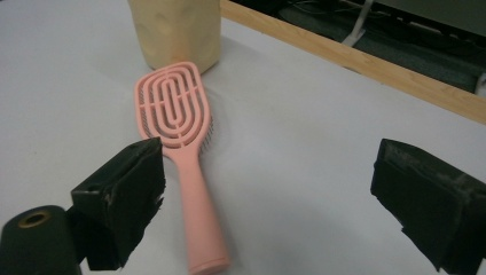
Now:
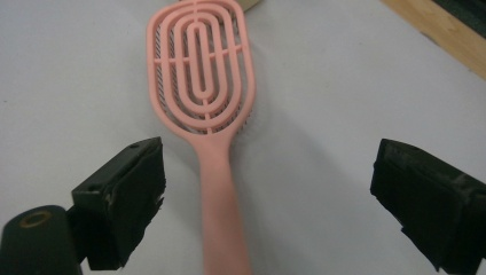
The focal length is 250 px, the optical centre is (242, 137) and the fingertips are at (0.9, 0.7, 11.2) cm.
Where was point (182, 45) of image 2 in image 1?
[159, 94]
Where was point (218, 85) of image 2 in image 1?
[185, 114]
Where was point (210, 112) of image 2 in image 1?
[181, 132]
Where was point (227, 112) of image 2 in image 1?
[193, 130]
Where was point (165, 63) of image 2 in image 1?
[147, 107]
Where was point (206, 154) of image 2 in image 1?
[182, 162]
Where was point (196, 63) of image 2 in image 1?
[169, 103]
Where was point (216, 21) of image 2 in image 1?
[180, 76]
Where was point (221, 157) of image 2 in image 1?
[193, 162]
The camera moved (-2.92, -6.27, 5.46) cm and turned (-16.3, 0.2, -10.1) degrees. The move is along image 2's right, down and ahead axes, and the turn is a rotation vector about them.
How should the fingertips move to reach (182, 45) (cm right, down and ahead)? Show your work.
In image 1: (159, 94)
Lens distortion: small
Corrected for the turn = (159, 94) rotated by (16.3, -0.2, 10.1) degrees = (166, -1)
Shift in y = -1 - 45 = -46 px
Pixels from centre = -1 - 137 = -138 px
Depth = (focal length * move down - pixels from centre * move ahead) / shift = (250 * (-6.27) - (-138) * 5.46) / (-46) = (-1567.5 - (-753.48)) / (-46) = -814.02 / (-46) = 17.7 cm
Right of the camera = (x - centre x) * depth / focal length = (182 - 242) * 17.7 / 250 = -4.2 cm
Down from the camera = (y - centre y) * depth / focal length = (45 - 137) * 17.7 / 250 = -6.5 cm
Offset = (right, down, depth) - fingertips = (-4.2, -6.5, 17.7) - (0.9, 0.7, 11.2) = (-5.1, -7.2, 6.5) cm
Between the fingers? no
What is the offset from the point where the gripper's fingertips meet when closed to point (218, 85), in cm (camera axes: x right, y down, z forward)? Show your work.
In image 1: (185, 114)
Lens distortion: small
Corrected for the turn = (185, 114) rotated by (16.3, -0.2, 10.1) degrees = (192, 28)
Shift in y = 28 - 85 = -57 px
Pixels from centre = 28 - 137 = -109 px
Depth = (focal length * move down - pixels from centre * move ahead) / shift = (250 * (-6.27) - (-109) * 5.46) / (-57) = (-1567.5 - (-595.14)) / (-57) = -972.36 / (-57) = 17.1 cm
Right of the camera = (x - centre x) * depth / focal length = (218 - 242) * 17.1 / 250 = -1.6 cm
Down from the camera = (y - centre y) * depth / focal length = (85 - 137) * 17.1 / 250 = -3.6 cm
Offset = (right, down, depth) - fingertips = (-1.6, -3.6, 17.1) - (0.9, 0.7, 11.2) = (-2.5, -4.3, 5.9) cm
Between the fingers? no
